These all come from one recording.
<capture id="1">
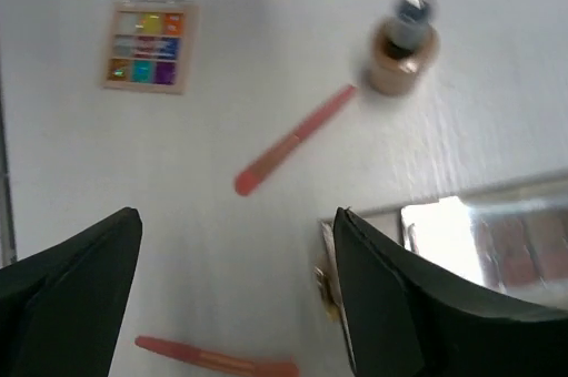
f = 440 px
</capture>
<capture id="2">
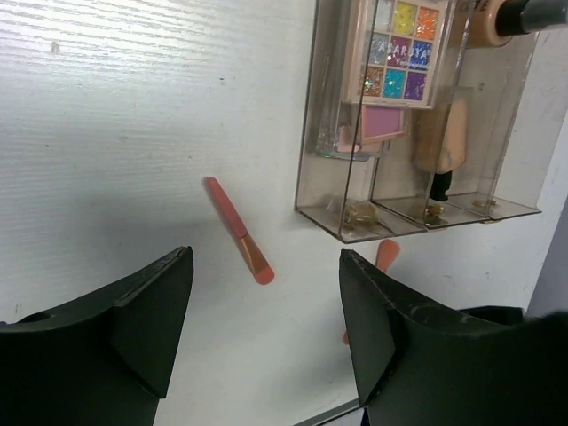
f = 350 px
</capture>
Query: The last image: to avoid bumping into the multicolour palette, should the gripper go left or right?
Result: Left.
